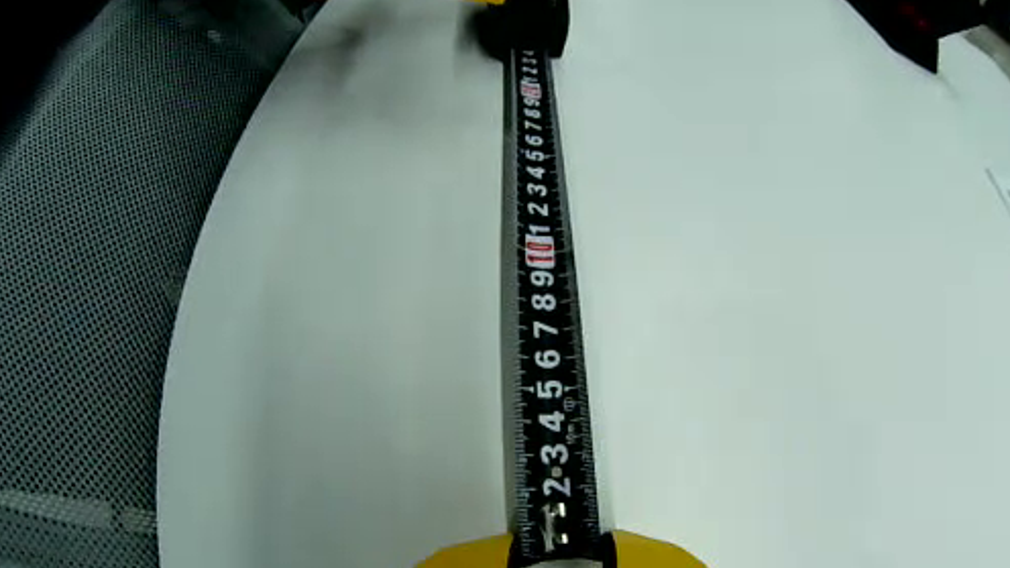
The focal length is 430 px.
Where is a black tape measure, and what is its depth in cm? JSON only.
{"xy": [558, 524], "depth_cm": 11.0}
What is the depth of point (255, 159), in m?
0.183
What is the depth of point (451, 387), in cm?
14.3
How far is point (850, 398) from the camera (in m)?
0.144
